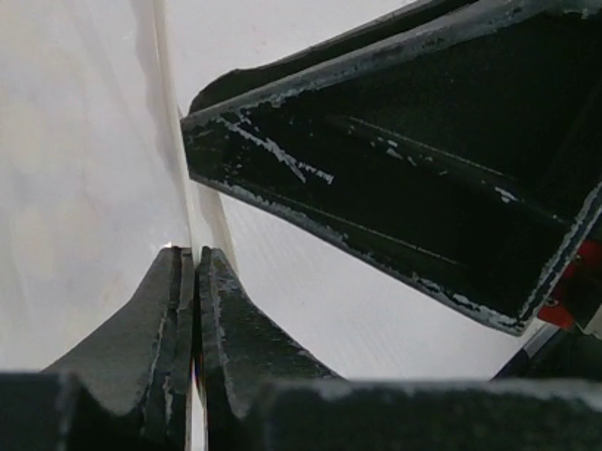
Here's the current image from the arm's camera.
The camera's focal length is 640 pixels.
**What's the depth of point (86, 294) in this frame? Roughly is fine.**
~0.33 m

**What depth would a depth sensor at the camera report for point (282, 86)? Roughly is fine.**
~0.14 m

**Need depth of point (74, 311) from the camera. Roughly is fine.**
~0.33 m

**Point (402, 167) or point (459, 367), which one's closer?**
Point (402, 167)

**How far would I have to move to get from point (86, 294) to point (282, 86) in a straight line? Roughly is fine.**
~0.24 m

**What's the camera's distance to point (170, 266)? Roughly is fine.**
~0.12 m

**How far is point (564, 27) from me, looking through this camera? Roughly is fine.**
~0.13 m

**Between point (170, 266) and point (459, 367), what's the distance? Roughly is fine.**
~0.37 m

